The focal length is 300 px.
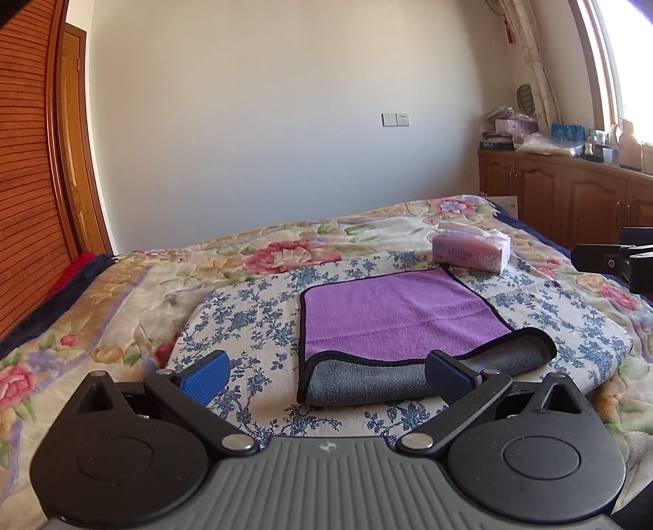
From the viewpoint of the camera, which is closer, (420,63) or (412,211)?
(412,211)

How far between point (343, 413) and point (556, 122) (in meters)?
1.958

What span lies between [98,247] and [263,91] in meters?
1.363

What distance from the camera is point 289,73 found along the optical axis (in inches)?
55.96

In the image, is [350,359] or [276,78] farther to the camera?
[276,78]

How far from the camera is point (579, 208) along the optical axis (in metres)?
1.009

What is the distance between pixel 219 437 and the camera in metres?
0.061

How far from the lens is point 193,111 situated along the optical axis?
1.426m

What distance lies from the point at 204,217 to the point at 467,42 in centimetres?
210.0

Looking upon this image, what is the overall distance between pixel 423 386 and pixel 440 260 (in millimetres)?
380

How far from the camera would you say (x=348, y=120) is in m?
1.588

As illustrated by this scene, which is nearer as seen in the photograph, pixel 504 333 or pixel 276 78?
pixel 504 333

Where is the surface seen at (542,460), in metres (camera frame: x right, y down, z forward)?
(0.046, 0.038, 0.045)

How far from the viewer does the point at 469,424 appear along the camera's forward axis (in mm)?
65

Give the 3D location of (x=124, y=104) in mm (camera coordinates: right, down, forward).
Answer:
(-1261, -1096, 1305)

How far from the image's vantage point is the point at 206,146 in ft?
5.027

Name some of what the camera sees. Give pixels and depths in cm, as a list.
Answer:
- purple towel (392, 312): 44.7 cm
- blue-flowered cloth (253, 322): 48.3 cm
- pink tissue box (471, 250): 54.7 cm
- floral bedspread (123, 294): 63.5 cm

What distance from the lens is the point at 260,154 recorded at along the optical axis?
1.603 metres
